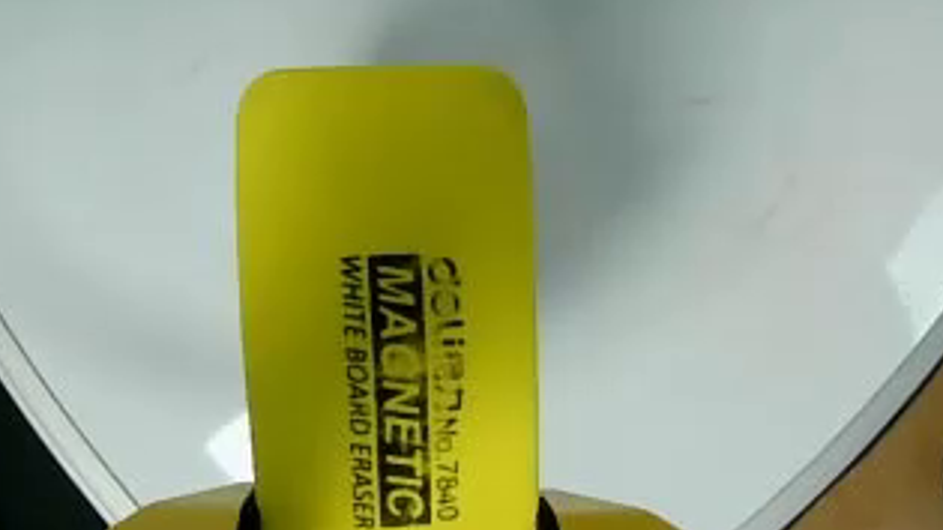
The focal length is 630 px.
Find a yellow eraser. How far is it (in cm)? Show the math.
Position in the image: (387, 217)
Edges: (248, 375), (535, 367)
Span in pixels = √((535 − 248)² + (375 − 367)²) = 287 px
True span ≈ 4.4 cm
Distance from the camera = focal length × true span ÷ span in pixels = 630 × 4.4 ÷ 287 = 9.7 cm
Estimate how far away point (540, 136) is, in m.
0.199
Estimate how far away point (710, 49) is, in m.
0.197
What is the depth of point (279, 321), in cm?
9.2
